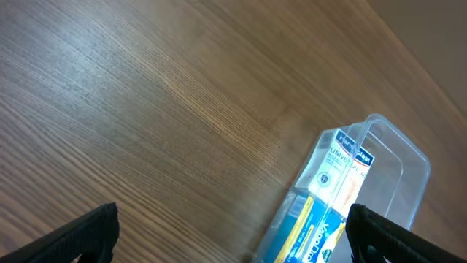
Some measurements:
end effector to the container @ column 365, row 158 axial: 23.4 centimetres
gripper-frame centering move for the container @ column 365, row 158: 20.1 centimetres to the right, 12.1 centimetres down
